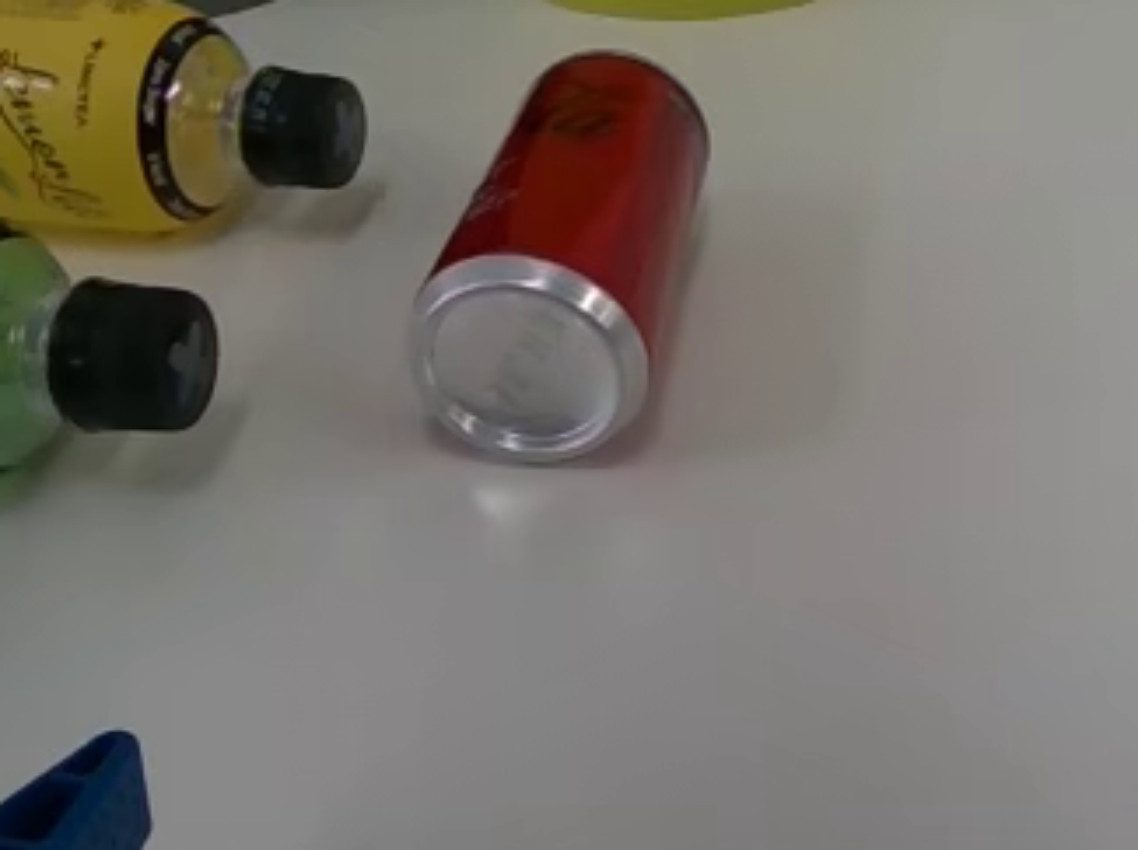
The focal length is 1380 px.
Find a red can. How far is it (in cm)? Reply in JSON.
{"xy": [561, 257], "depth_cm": 27.5}
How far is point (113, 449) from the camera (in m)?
0.311
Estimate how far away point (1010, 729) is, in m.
0.242
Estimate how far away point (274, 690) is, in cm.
25.4
